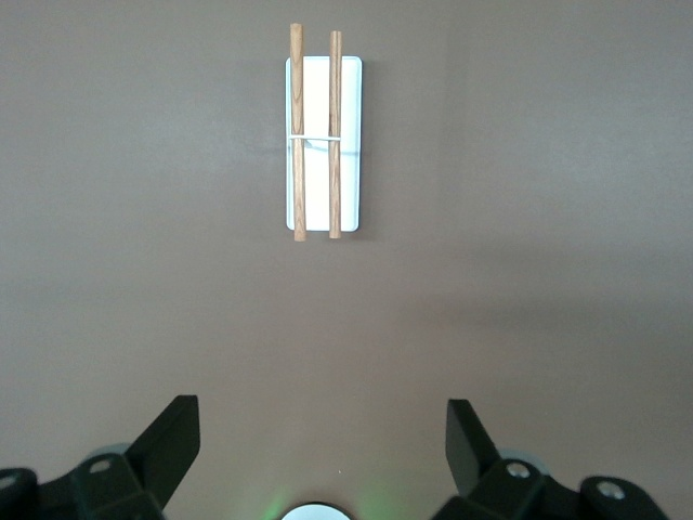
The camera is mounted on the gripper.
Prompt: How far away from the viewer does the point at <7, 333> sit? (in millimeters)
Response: approx. 685 millimeters

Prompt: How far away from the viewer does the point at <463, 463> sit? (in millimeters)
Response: approx. 129 millimeters

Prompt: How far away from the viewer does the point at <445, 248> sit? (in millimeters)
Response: approx. 619 millimeters

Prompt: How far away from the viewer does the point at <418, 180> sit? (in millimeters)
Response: approx. 604 millimeters

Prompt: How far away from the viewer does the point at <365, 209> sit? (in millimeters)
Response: approx. 615 millimeters

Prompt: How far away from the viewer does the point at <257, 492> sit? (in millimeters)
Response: approx. 711 millimeters

